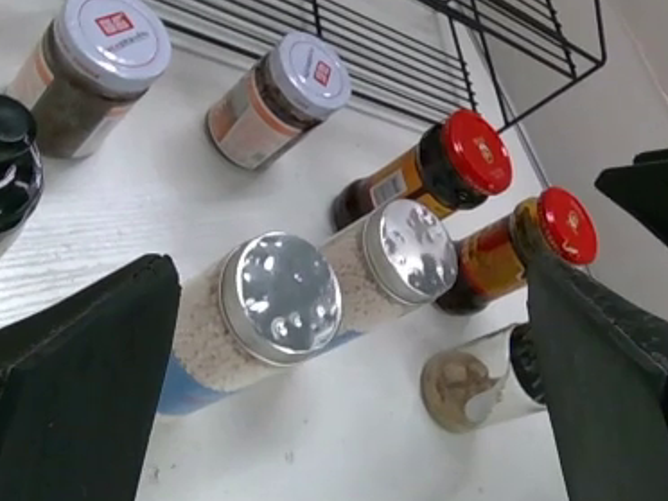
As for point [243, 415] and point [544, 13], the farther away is point [544, 13].
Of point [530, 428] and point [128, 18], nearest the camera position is point [128, 18].
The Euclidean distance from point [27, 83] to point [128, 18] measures 0.066 meters.
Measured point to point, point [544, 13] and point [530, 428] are 0.531 meters apart.
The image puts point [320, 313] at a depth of 0.312 meters.
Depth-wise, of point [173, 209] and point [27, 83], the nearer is point [27, 83].
